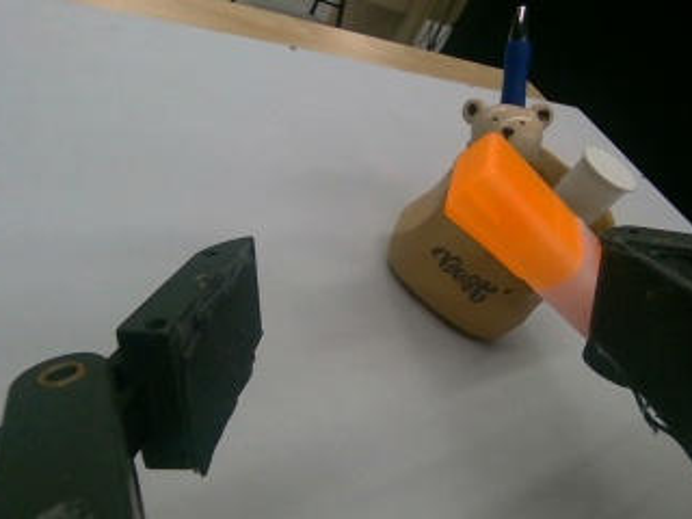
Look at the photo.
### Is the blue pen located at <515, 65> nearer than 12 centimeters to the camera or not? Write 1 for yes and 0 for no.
0

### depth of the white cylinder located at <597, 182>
About 19 centimeters.

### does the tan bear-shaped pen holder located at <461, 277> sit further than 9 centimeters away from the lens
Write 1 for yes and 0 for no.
1

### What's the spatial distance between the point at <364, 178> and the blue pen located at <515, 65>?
About 11 centimeters.

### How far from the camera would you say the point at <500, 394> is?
About 22 centimeters.

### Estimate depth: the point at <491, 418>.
About 21 centimeters.

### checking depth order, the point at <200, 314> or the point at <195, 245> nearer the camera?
The point at <200, 314>.

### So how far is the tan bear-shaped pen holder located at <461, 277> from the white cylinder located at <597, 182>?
About 7 centimeters.

